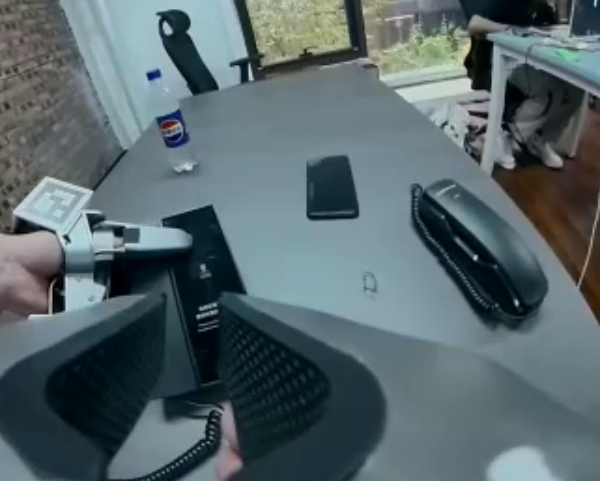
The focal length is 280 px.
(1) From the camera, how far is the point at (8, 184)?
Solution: The camera sees the point at (8, 184) at a depth of 102 cm.
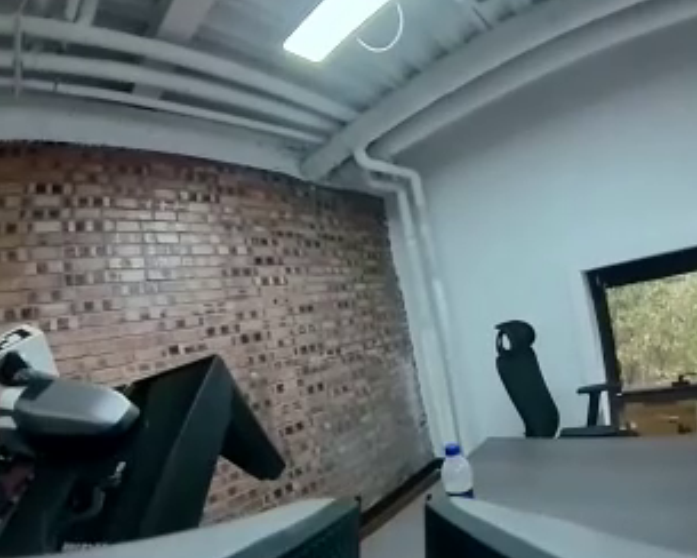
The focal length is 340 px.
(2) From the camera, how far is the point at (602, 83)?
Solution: The camera sees the point at (602, 83) at a depth of 172 cm.
